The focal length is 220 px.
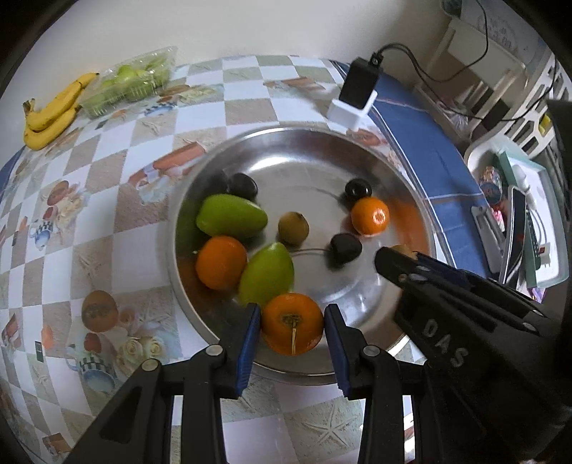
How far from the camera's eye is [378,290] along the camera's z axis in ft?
0.626

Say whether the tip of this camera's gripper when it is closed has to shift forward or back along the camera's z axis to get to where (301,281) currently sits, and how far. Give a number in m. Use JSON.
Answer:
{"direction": "forward", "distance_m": 0.053}

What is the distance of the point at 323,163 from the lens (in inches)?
8.82

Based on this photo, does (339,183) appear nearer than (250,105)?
Yes

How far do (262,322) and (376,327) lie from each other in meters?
0.113

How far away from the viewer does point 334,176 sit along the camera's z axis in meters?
0.224

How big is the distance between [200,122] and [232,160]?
106 mm

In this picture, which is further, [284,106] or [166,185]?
[284,106]

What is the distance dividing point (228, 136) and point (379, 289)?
0.770 ft

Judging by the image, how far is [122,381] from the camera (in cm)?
12.6

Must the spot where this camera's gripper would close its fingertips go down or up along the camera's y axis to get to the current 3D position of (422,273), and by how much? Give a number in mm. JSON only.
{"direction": "up", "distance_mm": 25}

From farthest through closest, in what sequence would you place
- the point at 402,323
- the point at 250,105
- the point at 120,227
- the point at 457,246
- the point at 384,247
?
the point at 250,105 → the point at 457,246 → the point at 120,227 → the point at 384,247 → the point at 402,323

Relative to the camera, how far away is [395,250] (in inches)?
5.12

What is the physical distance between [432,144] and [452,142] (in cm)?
10.0

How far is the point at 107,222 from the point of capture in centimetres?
17.1

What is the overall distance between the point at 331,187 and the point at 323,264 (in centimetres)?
8.4

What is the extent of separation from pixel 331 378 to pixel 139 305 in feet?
0.541

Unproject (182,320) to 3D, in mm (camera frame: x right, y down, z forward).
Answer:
(-87, 57, 157)

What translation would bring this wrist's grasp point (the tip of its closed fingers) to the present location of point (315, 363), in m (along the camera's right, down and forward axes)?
(0.019, 0.046, 0.013)

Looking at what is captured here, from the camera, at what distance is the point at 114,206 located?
0.177 metres

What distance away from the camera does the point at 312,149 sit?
21.7cm

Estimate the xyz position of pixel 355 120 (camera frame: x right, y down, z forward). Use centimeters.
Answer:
(8.8, -17.6, 24.7)

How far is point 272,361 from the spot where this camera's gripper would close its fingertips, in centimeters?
4.3

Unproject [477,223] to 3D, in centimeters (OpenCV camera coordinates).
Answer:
(29.6, -4.3, 25.2)

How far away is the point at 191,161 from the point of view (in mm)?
207

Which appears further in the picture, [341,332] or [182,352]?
[182,352]

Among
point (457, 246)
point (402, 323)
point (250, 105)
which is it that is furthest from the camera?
point (250, 105)
